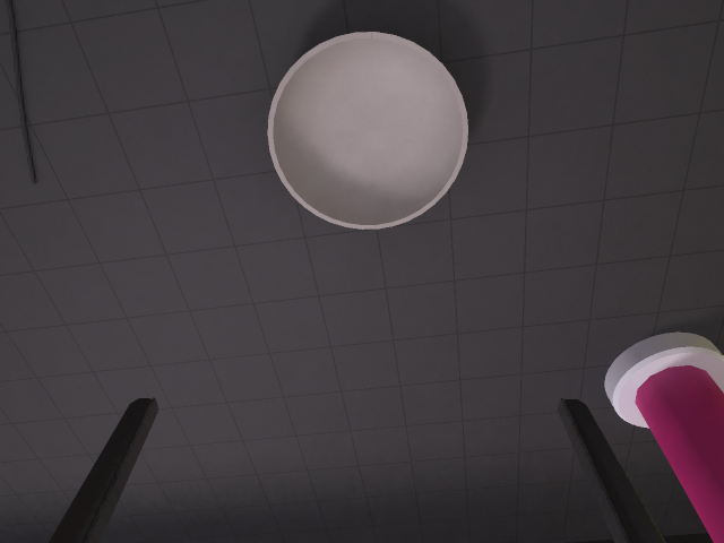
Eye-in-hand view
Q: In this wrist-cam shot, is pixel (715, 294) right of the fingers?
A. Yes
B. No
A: A
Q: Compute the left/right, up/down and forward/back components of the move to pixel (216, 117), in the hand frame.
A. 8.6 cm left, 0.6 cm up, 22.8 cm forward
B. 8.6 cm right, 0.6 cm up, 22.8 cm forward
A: A
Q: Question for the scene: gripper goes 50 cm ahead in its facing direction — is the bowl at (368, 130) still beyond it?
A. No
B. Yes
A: A
